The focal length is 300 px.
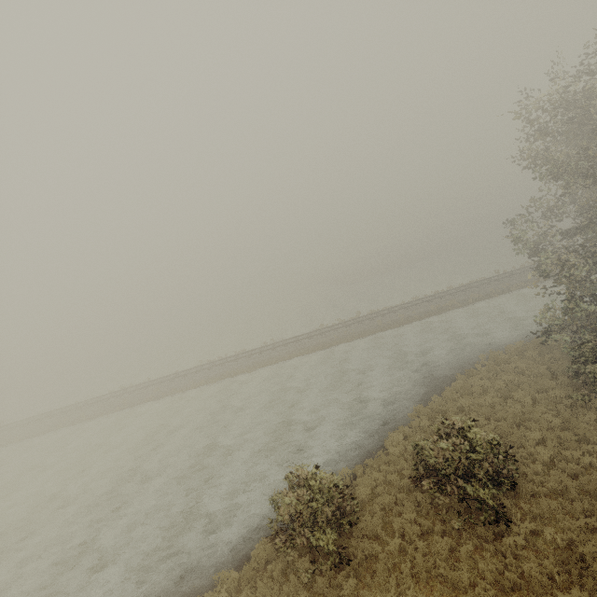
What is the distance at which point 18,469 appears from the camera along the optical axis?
24.7 meters

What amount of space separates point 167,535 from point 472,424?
13.9 meters

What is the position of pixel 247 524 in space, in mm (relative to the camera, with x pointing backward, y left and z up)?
(-12773, 2175, -9680)

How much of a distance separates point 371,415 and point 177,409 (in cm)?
1822

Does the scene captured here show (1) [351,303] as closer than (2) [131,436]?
No

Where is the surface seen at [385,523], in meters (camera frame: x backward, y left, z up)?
(-10.97, -3.20, -8.28)

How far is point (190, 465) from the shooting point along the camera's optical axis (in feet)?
59.8

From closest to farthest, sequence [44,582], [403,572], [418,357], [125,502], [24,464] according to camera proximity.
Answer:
[403,572]
[44,582]
[125,502]
[418,357]
[24,464]

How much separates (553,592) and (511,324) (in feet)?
67.7

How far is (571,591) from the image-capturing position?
767 centimetres

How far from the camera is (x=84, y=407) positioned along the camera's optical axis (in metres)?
31.6

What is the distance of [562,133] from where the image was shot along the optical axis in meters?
14.7

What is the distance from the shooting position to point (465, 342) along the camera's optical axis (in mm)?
23453

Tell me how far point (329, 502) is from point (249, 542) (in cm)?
412

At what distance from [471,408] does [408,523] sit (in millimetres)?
7759

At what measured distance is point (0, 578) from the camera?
45.6 feet

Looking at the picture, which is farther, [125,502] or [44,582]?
[125,502]

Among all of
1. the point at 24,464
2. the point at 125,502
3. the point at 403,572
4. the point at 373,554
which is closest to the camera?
the point at 403,572

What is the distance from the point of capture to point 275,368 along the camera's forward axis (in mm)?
29656

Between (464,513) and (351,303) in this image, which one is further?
(351,303)

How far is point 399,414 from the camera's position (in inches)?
669

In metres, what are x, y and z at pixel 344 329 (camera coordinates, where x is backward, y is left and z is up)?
(-32.62, -5.05, -3.42)
